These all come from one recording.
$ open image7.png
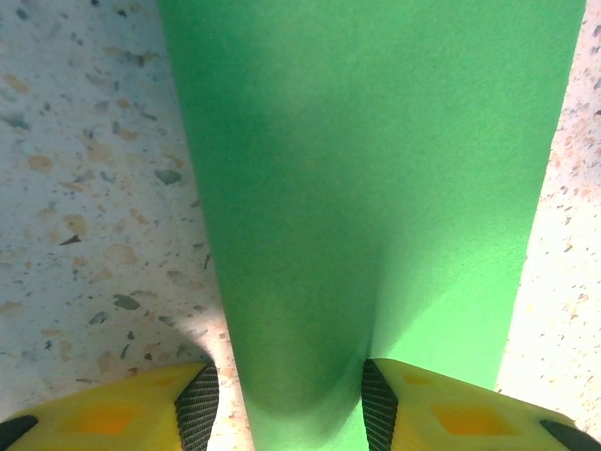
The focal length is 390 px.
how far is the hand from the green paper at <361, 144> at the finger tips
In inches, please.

2.2 inches

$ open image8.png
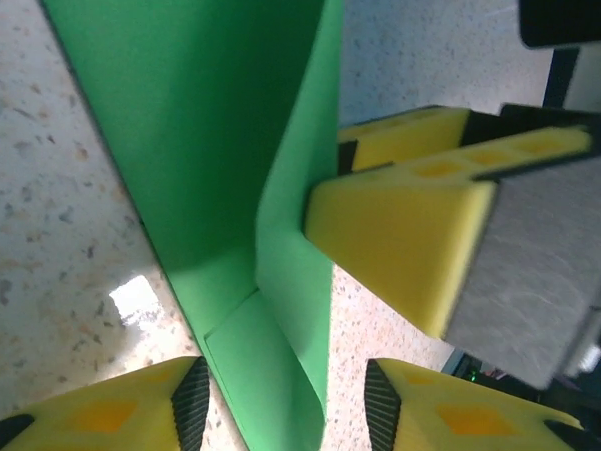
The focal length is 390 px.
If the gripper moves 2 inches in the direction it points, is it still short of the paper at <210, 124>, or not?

nope

